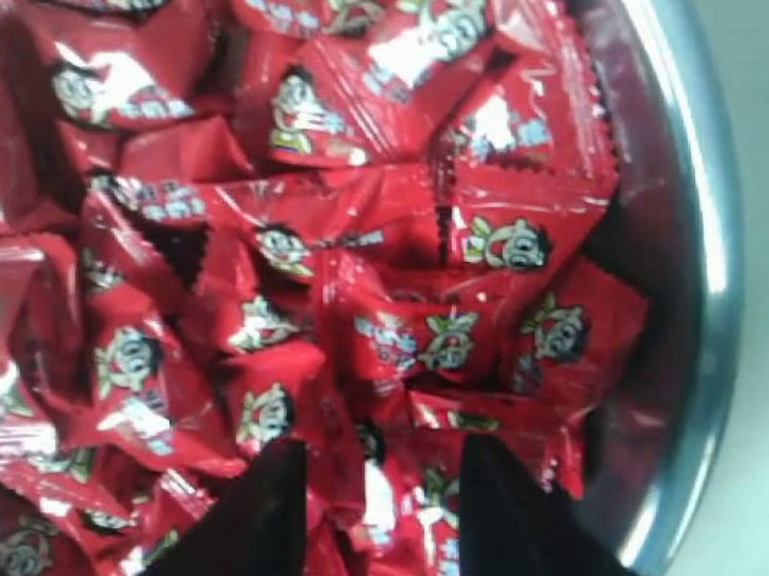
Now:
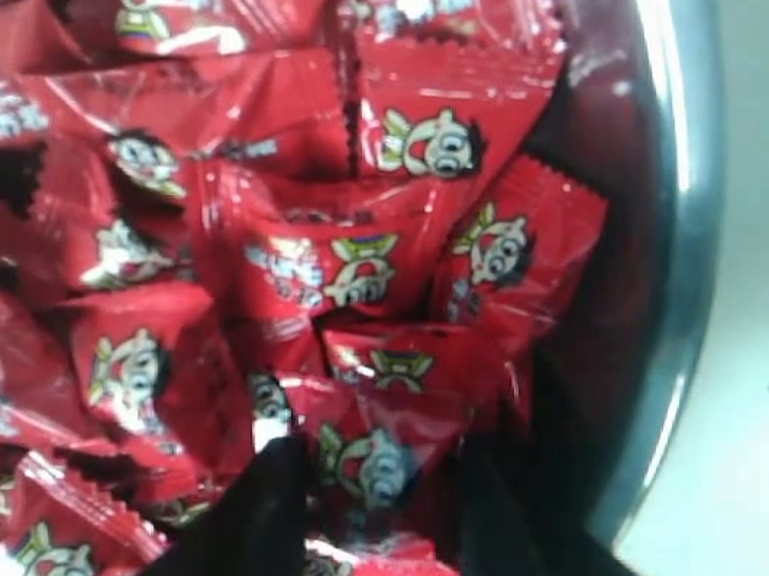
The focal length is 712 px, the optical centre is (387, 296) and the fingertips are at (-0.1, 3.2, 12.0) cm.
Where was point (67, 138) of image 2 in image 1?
[224, 230]
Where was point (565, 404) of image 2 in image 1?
[611, 470]
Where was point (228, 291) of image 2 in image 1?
[339, 354]
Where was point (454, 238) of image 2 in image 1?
[522, 320]
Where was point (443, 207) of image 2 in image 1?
[515, 295]
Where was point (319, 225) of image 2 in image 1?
[416, 303]
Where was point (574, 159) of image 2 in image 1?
[622, 261]
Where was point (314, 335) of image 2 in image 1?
[404, 395]
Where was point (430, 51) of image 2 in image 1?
[511, 174]
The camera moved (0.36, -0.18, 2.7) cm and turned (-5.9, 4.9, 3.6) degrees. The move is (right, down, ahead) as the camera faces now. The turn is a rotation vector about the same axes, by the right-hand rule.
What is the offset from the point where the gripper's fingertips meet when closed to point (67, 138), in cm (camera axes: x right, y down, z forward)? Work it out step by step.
Match in image 1: (224, 230)
Lens distortion: small
Corrected for the turn = (224, 230) rotated by (5.9, -4.9, -3.6) degrees = (149, 165)
Parallax in x = 149 - 67 = 82 px
Pixels from centre = 149 - 387 = -238 px
Depth = (focal length × move right - pixels from centre × move ahead) / parallax = (712 × 0.36 - (-238) × 2.7) / 82 = (256.32 - (-642.6)) / 82 = 898.92 / 82 = 11.0 cm
Right of the camera = (x - centre x) × depth / focal length = (67 - 387) × 11.0 / 712 = -4.9 cm
Down from the camera = (y - centre y) × depth / focal length = (138 - 296) × 11.0 / 712 = -2.4 cm
Offset = (right, down, depth) - fingertips = (-4.9, -2.4, 11.0) - (-0.1, 3.2, 12.0) = (-4.8, -5.6, -1.0) cm
Between the fingers? no
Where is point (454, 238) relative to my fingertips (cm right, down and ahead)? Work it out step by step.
Match in image 1: (522, 320)
Lens distortion: small
Corrected for the turn = (522, 320) rotated by (5.9, -4.9, -3.6) degrees = (459, 240)
Parallax in x = 459 - 454 = 5 px, too small to triangulate
Estimated depth ≈ 12.3 cm
Right of the camera = (x - centre x) × depth / focal length = (454 - 387) × 12.3 / 712 = 1.2 cm
Down from the camera = (y - centre y) × depth / focal length = (238 - 296) × 12.3 / 712 = -1.0 cm
Offset = (right, down, depth) - fingertips = (1.2, -1.0, 12.3) - (-0.1, 3.2, 12.0) = (1.3, -4.2, 0.3) cm
Between the fingers? no
